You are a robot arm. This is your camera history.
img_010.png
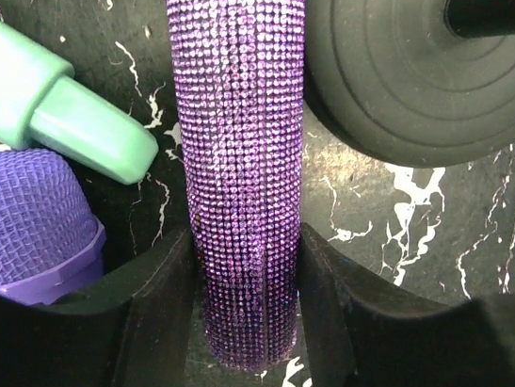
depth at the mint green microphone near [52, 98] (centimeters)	10.3
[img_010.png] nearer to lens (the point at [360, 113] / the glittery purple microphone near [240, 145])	glittery purple microphone near [240, 145]
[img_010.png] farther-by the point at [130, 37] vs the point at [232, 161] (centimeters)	2.1
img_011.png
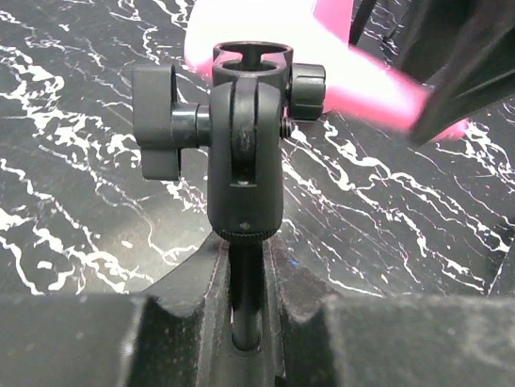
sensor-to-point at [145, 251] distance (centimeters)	33.3
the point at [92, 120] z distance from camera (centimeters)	39.2
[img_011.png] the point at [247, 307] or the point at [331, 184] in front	point at [247, 307]
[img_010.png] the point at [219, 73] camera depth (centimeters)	9.4
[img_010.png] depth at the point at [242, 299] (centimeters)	11.7
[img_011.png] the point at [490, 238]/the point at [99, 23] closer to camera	point at [490, 238]
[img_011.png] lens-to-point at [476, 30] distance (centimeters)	19.3
